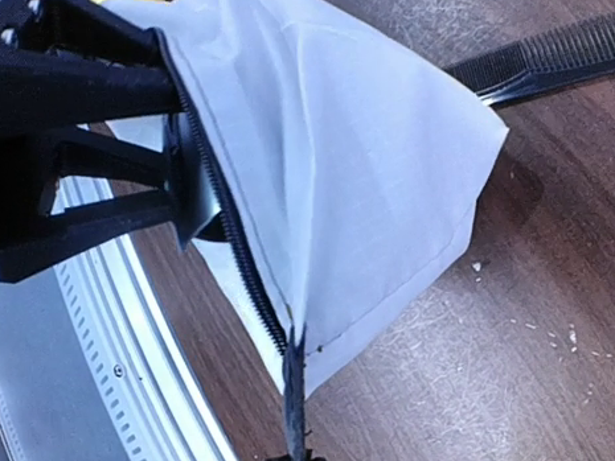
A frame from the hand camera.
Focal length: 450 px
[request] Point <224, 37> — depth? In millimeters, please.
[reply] 117 mm.
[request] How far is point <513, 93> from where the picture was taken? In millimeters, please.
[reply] 162 mm.
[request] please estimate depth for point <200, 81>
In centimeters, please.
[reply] 10.5 cm.
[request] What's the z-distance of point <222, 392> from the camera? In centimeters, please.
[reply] 25.8 cm.
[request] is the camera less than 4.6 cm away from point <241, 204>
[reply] No.
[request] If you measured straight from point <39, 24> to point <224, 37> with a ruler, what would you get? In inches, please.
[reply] 2.1 in.
